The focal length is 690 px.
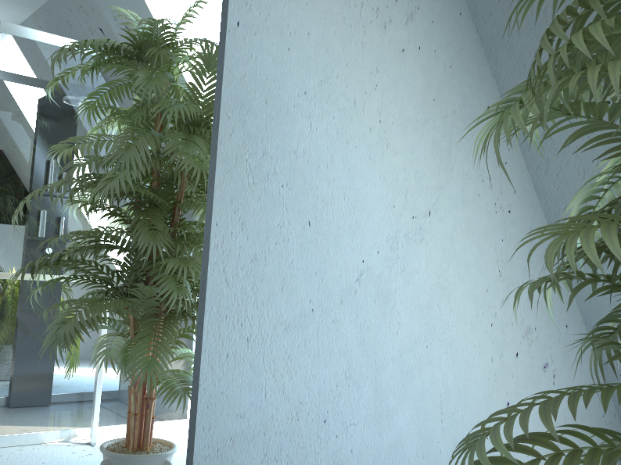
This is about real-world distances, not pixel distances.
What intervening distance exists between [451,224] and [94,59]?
1174mm

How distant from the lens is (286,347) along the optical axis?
5.76 ft

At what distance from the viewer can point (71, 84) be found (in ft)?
4.74

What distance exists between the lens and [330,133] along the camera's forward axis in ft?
6.07

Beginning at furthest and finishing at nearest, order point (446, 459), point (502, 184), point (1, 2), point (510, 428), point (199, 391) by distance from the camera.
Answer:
point (502, 184) → point (446, 459) → point (199, 391) → point (1, 2) → point (510, 428)

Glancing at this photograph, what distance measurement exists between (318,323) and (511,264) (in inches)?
33.1

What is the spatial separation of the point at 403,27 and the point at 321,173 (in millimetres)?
543

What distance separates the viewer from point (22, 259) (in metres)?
1.38

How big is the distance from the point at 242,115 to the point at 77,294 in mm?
570

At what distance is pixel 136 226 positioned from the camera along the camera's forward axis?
153 centimetres

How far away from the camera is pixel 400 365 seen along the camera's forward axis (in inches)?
79.0

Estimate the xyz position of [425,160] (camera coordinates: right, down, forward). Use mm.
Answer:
(348, -217, 2079)

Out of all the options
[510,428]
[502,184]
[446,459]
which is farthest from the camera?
[502,184]

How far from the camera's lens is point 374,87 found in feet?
6.40

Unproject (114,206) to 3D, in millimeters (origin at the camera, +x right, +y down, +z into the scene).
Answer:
(-422, -56, 1500)

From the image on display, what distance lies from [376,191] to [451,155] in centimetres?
35

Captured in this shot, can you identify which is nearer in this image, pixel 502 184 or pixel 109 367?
pixel 109 367

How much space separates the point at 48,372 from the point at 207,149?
601mm

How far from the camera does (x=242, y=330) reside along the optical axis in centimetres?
168

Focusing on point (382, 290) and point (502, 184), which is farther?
point (502, 184)

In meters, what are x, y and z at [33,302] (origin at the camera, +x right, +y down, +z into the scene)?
(-0.55, 0.14, 1.40)

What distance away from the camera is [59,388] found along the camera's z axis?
1.43 m
